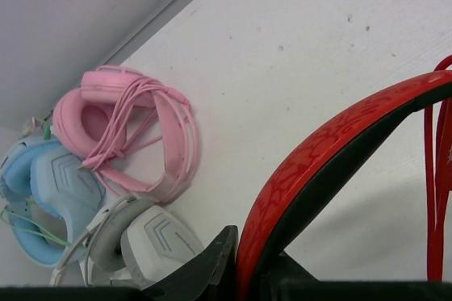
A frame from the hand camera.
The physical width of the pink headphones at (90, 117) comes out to 19.3 cm.
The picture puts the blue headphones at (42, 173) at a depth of 43.9 cm.
